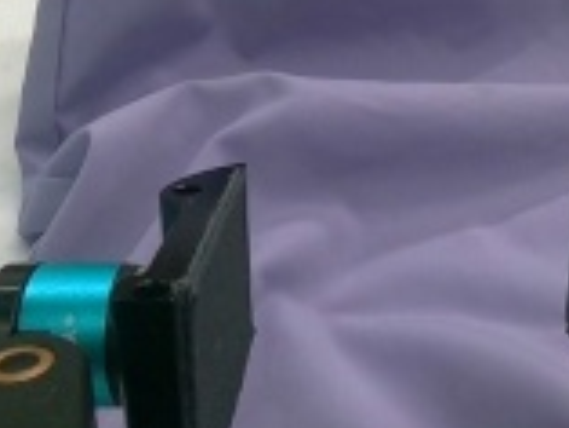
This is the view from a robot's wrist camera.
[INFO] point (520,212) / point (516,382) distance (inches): 2
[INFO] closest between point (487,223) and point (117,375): point (117,375)
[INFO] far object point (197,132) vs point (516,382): point (197,132)
